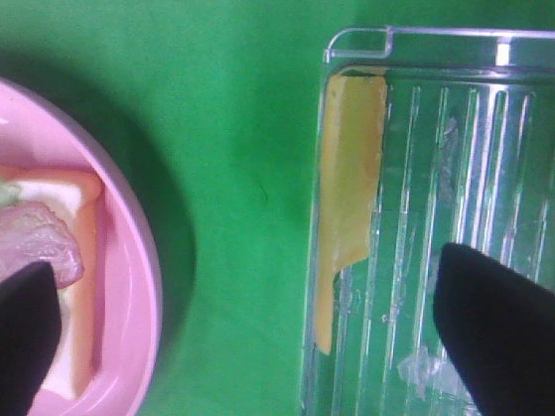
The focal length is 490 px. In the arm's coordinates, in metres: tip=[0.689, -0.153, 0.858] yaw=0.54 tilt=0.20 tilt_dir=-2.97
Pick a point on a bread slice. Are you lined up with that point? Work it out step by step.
Bread slice: at (70, 193)
Spot straight below the gripper: (278, 158)
Error right in the picture ≈ -0.090 m
Error up in the picture ≈ -0.015 m
Picture right, in the arm's axes = (cos(yaw), sin(yaw)) = (cos(0.54), sin(0.54)) = (0.858, 0.514)
Picture up, in the arm's axes = (-sin(yaw), cos(yaw)) = (-0.514, 0.858)
Move = error right · picture right + error up · picture up = -0.090 · (0.858, 0.514) + (-0.015) · (-0.514, 0.858) = (-0.070, -0.059) m
Target = tip + move = (0.689, -0.153) + (-0.070, -0.059) = (0.619, -0.212) m
Length of the move = √((-0.070)² + (-0.059)²) = 0.092 m
Lined up (within 0.02 m)? 0.092 ≥ 0.02, so no
